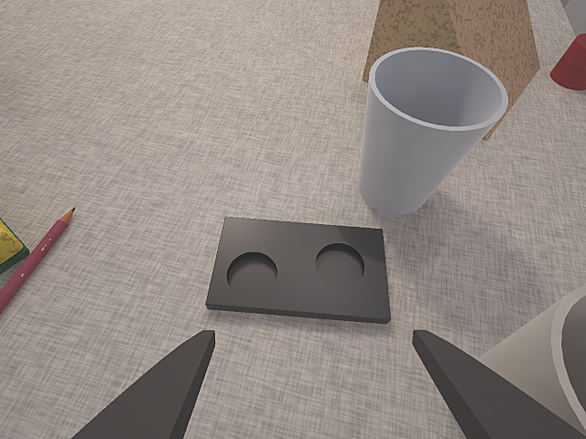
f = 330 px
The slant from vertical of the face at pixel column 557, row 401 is 6°.
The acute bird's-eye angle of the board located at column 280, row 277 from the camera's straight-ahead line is 89°.
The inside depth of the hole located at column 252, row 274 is 0.7 centimetres.
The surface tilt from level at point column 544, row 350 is 84°.
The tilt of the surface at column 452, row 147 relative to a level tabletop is 83°.
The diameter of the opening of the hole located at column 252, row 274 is 3.1 centimetres.
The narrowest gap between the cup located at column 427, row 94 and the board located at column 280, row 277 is 1.9 centimetres.
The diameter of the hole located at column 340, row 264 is 3.1 centimetres.
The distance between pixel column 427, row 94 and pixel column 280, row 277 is 15.5 centimetres.
